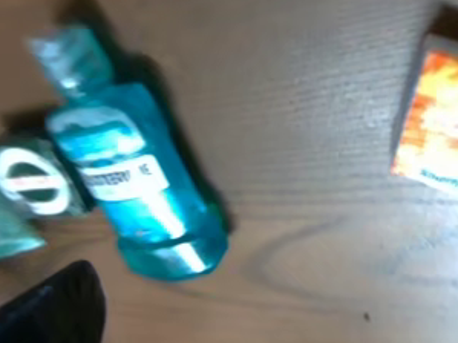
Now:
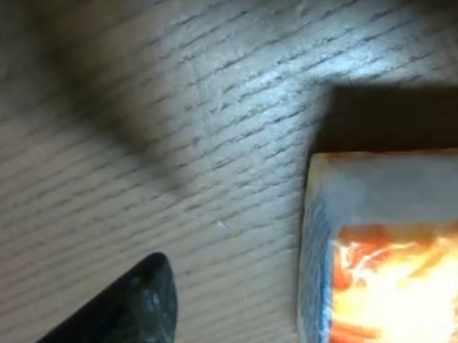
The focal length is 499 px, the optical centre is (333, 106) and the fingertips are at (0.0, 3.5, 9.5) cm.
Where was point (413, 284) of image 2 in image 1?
[451, 81]
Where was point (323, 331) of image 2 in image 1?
[412, 99]
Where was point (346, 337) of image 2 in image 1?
[419, 101]
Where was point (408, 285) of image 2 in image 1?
[448, 80]
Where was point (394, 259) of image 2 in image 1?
[446, 66]
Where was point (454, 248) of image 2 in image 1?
out of view
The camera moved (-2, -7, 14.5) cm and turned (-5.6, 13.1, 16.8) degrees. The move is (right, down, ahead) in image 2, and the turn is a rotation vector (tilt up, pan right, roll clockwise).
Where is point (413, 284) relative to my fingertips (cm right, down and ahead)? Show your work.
Match in image 1: (451, 81)
Lens distortion: small
With the camera's turn undone = (451, 81) rotated by (5.6, -13.1, -16.8) degrees = (318, 17)
Disparity in y = 17 − 284 = -267 px
Pixels from centre = 17 − 106 = -89 px
Depth = (focal length × move down − pixels from centre × move ahead) / disparity = (499 × (-7) − (-89) × 14.5) / (-267) = (-3493 − (-1290.5)) / (-267) = -2202.5 / (-267) = 8.2 cm
Right of the camera = (x − centre x) × depth / focal length = (413 − 333) × 8.2 / 499 = 1.3 cm
Down from the camera = (y − centre y) × depth / focal length = (284 − 106) × 8.2 / 499 = 2.9 cm
Offset = (right, down, depth) − fingertips = (1.3, 2.9, 8.2) − (0.0, 3.5, 9.5) = (1.3, -0.6, -1.3) cm
Between the fingers? maybe
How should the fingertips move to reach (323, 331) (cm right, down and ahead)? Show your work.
Match in image 1: (412, 99)
Lens distortion: small
With the camera's turn undone = (412, 99) rotated by (5.6, -13.1, -16.8) degrees = (286, 45)
Disparity in y = 45 − 331 = -286 px
Pixels from centre = 45 − 106 = -61 px
Depth = (focal length × move down − pixels from centre × move ahead) / disparity = (499 × (-7) − (-61) × 14.5) / (-286) = (-3493 − (-884.5)) / (-286) = -2608.5 / (-286) = 9.1 cm
Right of the camera = (x − centre x) × depth / focal length = (323 − 333) × 9.1 / 499 = -0.2 cm
Down from the camera = (y − centre y) × depth / focal length = (331 − 106) × 9.1 / 499 = 4.1 cm
Offset = (right, down, depth) − fingertips = (-0.2, 4.1, 9.1) − (0.0, 3.5, 9.5) = (-0.2, 0.6, -0.4) cm
Between the fingers? yes
